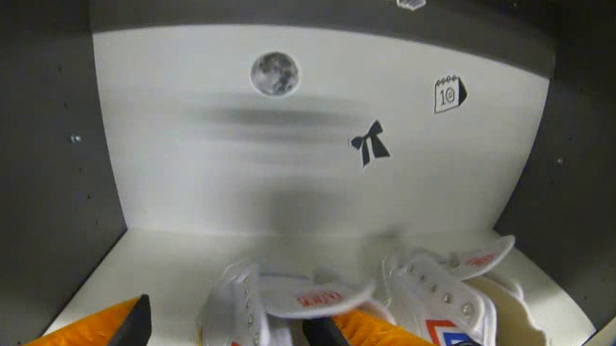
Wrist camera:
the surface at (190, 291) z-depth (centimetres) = 21.3
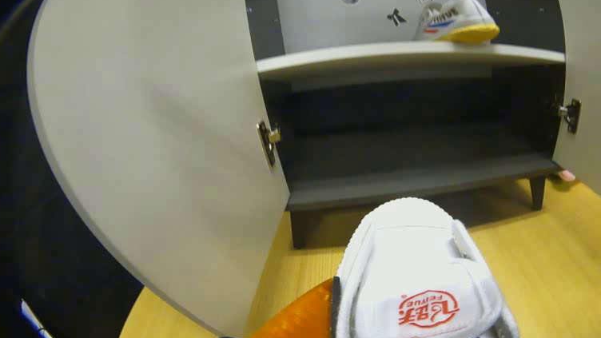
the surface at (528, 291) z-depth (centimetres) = 19.4
